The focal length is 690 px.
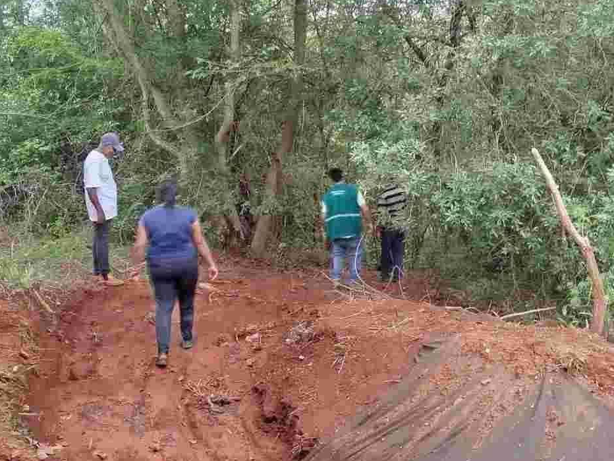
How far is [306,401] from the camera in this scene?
5.35 m

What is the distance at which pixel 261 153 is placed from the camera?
411 inches

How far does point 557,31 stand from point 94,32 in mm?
7344

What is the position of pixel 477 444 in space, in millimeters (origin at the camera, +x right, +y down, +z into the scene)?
(1043, 1307, 4385)

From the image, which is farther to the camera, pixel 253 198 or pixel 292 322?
pixel 253 198

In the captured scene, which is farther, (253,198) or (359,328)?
(253,198)

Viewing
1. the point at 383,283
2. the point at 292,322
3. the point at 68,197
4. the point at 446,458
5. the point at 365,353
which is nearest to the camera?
the point at 446,458

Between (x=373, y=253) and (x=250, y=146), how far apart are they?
8.22 feet

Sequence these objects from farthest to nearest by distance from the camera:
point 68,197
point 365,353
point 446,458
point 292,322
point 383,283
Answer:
point 68,197 > point 383,283 > point 292,322 > point 365,353 > point 446,458

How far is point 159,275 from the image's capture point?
5952mm

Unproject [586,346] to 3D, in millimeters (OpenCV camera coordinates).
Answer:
(1995, 823, 5084)

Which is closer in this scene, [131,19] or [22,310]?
[22,310]

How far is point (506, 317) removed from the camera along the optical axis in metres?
6.59

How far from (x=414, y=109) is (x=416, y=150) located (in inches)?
20.8

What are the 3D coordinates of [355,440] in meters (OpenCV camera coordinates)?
(0.32, 1.39, 4.72)

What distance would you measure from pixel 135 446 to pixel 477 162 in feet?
16.0

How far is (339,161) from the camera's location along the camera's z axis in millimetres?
10419

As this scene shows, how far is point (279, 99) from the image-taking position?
33.6 feet

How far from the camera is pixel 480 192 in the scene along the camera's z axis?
308 inches

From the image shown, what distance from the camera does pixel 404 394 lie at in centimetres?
488

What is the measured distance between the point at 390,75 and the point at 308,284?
2.96 metres

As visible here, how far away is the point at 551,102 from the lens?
314 inches

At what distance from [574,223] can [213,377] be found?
13.4 ft
